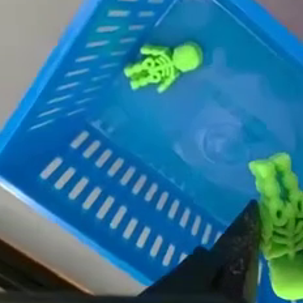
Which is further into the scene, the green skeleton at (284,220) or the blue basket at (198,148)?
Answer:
The blue basket.
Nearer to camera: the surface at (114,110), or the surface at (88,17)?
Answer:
The surface at (88,17).
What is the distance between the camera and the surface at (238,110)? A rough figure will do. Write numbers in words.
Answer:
One hundred ninety-nine millimetres.
